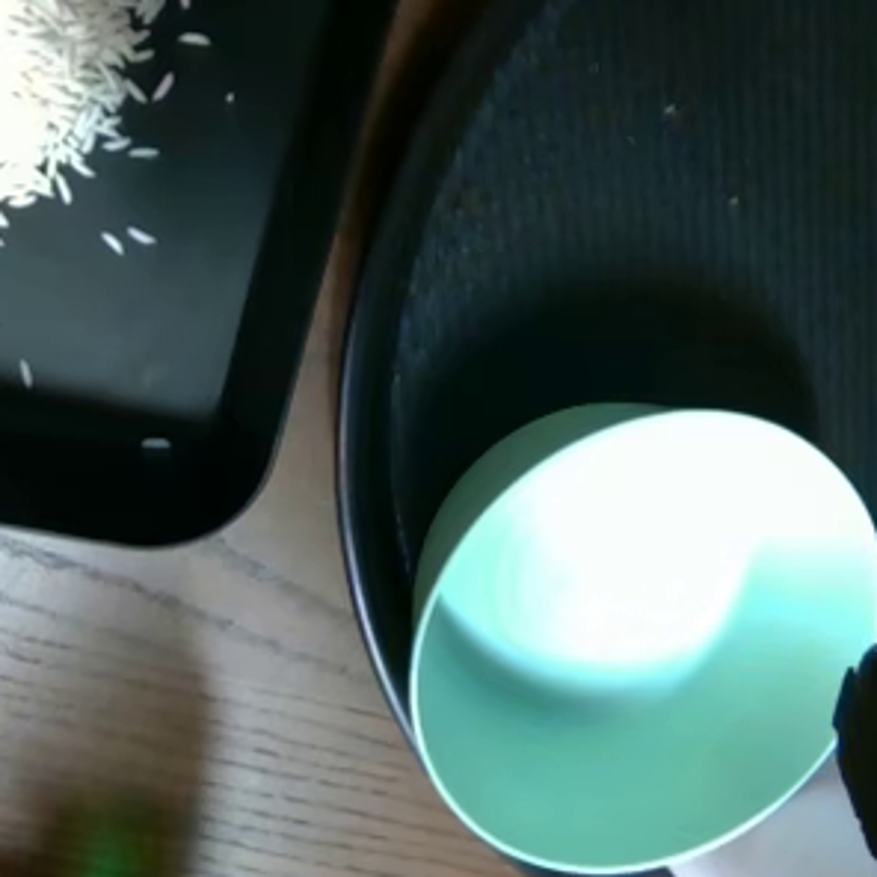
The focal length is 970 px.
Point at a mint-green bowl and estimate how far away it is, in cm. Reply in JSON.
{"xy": [644, 641], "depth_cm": 27.6}
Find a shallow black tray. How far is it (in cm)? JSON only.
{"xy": [182, 431], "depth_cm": 23.9}
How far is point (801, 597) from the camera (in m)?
0.254
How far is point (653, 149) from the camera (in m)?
0.245
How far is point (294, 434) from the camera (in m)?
0.247
